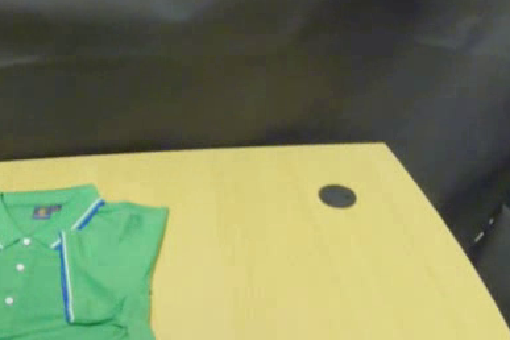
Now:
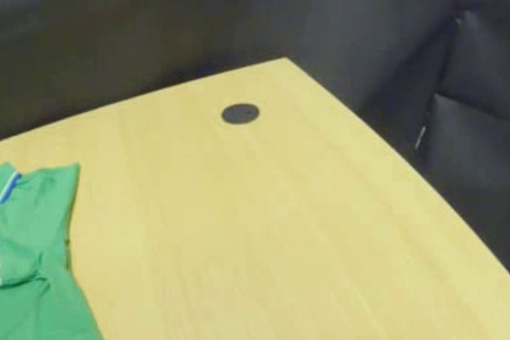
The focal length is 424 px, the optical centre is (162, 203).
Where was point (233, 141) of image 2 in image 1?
[327, 222]
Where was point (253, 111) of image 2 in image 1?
[350, 196]
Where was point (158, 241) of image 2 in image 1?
[243, 311]
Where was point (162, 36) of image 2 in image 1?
[279, 92]
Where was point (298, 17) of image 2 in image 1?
[407, 105]
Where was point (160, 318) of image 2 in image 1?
out of view
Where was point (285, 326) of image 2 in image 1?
out of view
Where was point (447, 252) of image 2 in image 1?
out of view
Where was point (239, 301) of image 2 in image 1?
out of view
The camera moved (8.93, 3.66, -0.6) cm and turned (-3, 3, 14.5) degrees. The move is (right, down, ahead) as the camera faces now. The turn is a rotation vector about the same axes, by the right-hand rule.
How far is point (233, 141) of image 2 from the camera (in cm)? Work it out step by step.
Match in image 1: (327, 222)
Lens distortion: too large to triangulate
Estimated depth ~ 52.8 cm
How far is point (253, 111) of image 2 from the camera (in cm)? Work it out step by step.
Match in image 1: (350, 196)
Lens distortion: too large to triangulate
Estimated depth ~ 57.4 cm
